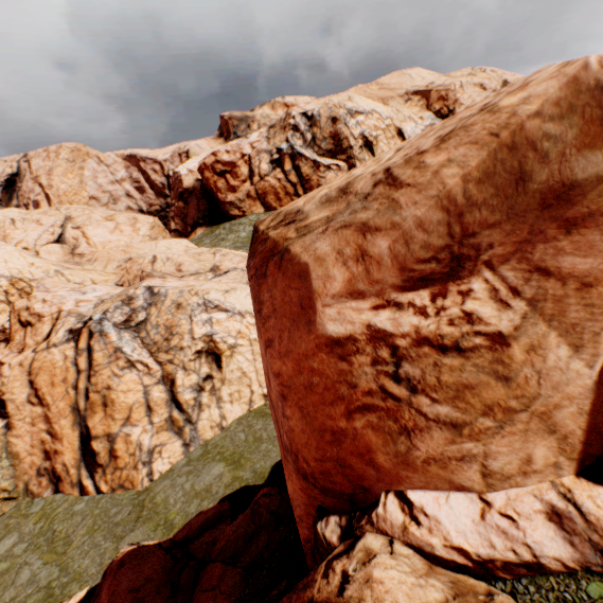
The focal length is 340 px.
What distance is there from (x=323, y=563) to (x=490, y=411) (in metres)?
1.56

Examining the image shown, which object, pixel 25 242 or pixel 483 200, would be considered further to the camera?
pixel 25 242

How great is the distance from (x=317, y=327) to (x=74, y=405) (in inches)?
699

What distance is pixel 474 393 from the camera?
7.24 feet

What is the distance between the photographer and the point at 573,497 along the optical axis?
2.00 m

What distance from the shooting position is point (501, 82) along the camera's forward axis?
6082 cm

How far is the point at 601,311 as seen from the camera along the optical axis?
2.03 meters

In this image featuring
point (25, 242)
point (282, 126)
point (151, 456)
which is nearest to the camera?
point (151, 456)

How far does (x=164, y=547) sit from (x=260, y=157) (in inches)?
2102

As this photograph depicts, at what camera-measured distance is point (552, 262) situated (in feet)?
6.93

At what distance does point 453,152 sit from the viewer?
6.99 feet

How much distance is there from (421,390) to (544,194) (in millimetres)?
1430

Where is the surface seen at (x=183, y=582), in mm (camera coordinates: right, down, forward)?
(-3110, 7454, 8857)

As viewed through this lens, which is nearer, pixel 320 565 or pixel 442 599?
pixel 442 599

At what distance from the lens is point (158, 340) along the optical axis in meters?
16.9

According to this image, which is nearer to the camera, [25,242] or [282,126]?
[25,242]

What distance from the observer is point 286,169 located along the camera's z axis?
175 ft

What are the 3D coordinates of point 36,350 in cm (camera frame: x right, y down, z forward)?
(-1326, 247, 1731)

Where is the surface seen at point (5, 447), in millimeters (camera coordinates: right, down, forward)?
(-13955, 6933, 16220)

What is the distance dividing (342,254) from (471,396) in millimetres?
1293

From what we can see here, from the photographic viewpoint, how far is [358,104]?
2136 inches

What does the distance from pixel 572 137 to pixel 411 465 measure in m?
2.24

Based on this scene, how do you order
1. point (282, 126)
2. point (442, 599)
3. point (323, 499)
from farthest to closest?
point (282, 126) > point (323, 499) > point (442, 599)
